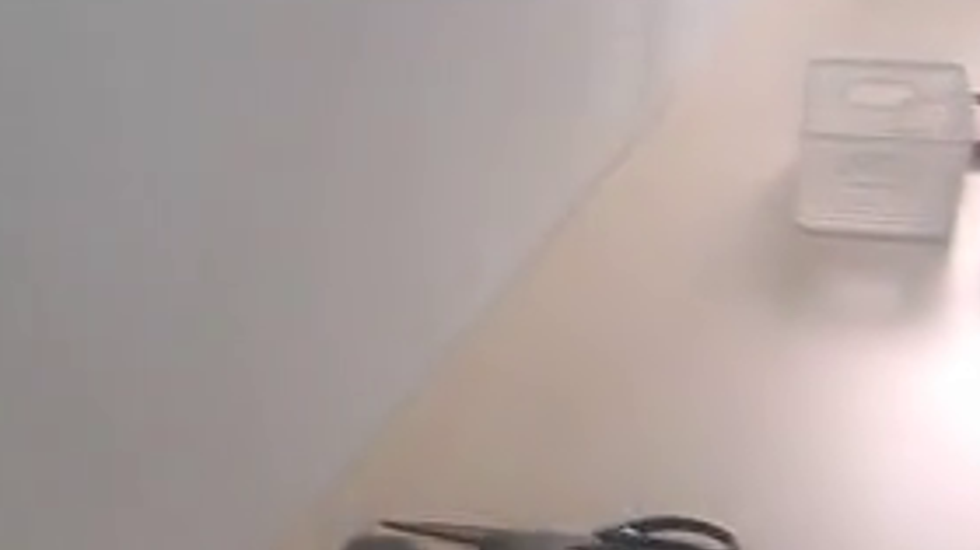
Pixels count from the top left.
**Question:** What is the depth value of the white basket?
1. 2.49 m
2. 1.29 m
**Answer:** 2.

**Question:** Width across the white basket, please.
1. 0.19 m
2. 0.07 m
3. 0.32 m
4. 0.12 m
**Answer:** 4.

